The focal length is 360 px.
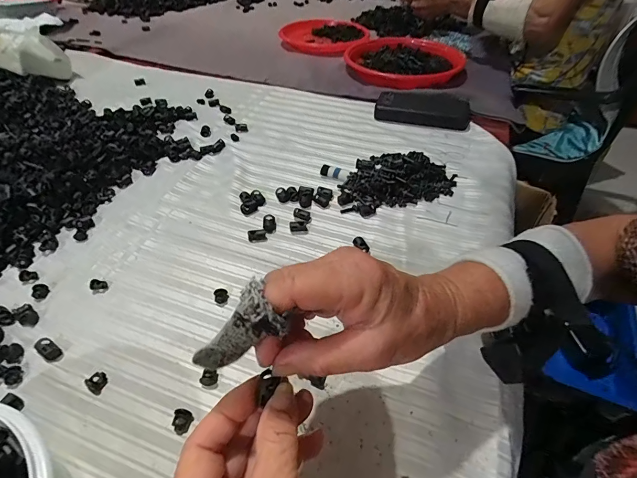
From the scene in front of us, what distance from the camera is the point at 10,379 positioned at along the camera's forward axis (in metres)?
0.294

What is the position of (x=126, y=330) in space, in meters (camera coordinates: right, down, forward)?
(-0.175, 0.084, 0.329)

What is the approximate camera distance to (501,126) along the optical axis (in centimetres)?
55.7

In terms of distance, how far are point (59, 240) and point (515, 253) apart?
461 mm

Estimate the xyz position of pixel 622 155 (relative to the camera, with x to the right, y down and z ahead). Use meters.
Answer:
(0.874, -0.239, 1.002)

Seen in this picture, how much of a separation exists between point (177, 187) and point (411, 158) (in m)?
0.317

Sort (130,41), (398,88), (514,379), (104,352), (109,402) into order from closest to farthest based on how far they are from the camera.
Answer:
1. (514,379)
2. (109,402)
3. (104,352)
4. (398,88)
5. (130,41)

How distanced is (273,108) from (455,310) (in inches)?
21.17

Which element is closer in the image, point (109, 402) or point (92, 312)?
point (109, 402)

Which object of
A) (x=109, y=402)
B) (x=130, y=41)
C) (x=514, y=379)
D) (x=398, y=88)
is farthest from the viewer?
(x=130, y=41)

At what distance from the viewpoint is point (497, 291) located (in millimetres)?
229

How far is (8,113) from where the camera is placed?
1.862 ft

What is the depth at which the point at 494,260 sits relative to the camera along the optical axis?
25.0 cm

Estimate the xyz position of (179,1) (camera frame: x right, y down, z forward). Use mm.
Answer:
(-395, -674, 1032)

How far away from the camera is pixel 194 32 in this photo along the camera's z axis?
0.915m

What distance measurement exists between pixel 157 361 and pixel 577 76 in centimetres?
81.4

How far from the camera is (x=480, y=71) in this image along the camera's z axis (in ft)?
2.200

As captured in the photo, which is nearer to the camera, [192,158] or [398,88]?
[192,158]

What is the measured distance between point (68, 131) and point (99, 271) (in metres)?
0.278

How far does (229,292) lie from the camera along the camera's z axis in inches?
14.28

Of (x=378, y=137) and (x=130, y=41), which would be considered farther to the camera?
(x=130, y=41)

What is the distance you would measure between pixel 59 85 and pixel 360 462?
81.7 centimetres

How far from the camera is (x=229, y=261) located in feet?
1.283
